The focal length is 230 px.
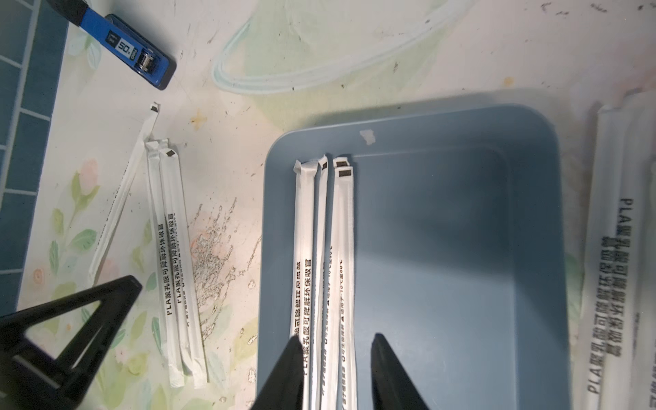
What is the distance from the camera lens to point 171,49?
28.5cm

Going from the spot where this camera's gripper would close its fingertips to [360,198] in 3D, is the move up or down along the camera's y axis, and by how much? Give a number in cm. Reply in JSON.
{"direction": "up", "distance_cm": 6.0}

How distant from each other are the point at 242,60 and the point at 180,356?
0.30 metres

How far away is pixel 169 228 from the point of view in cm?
25.9

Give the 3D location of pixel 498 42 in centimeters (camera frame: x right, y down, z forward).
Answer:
(13.0, -12.0, 17.6)

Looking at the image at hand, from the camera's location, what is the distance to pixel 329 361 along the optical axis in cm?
18.8

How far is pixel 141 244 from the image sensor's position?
10.73 inches

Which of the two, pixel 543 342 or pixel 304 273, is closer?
pixel 543 342

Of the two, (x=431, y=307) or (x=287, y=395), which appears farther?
(x=431, y=307)

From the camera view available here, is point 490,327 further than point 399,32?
No

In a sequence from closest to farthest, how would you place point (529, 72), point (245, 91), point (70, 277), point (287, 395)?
point (287, 395), point (529, 72), point (245, 91), point (70, 277)

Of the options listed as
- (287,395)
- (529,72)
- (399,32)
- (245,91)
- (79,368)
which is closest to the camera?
(287,395)

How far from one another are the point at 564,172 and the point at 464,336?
0.416 ft

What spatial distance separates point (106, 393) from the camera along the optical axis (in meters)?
0.27

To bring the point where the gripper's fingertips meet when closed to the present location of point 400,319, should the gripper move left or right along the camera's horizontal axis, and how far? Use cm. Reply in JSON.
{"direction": "right", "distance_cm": 5.6}

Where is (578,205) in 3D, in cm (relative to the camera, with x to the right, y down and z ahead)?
(16.8, -0.4, 15.4)

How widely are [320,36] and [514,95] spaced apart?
174 millimetres

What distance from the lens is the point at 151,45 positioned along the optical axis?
0.28m

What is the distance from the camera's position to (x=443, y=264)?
17.3cm

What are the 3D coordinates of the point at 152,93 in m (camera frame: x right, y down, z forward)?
(-0.221, -0.137, 0.289)

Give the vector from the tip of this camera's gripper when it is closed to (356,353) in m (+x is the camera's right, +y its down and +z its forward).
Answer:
(0.022, 0.057, 0.092)

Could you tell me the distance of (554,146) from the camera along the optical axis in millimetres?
128

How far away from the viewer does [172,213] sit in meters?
0.26

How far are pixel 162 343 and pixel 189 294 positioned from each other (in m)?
0.06

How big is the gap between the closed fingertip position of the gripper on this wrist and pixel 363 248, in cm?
10.3

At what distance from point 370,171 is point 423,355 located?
5.43 inches

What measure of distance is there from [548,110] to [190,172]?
0.33m
